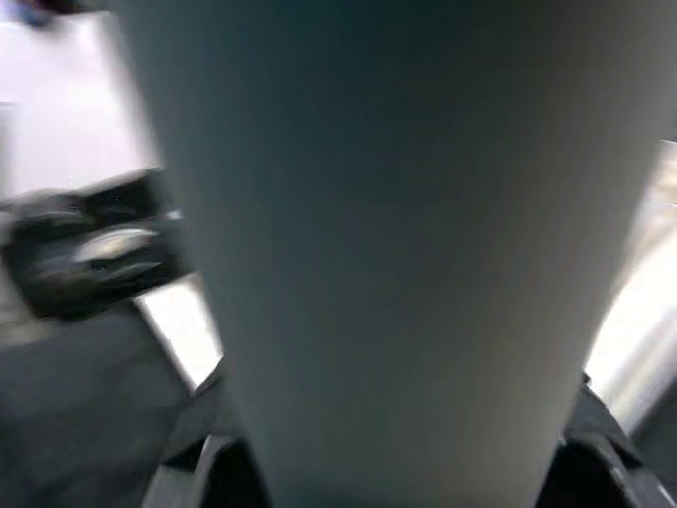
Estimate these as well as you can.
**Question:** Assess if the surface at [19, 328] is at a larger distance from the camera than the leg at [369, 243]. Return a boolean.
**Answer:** True

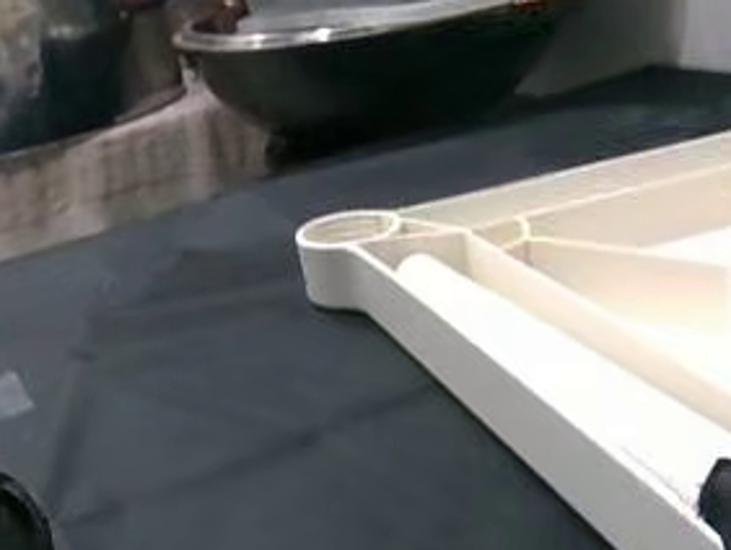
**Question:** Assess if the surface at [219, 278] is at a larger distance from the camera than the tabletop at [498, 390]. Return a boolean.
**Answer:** True

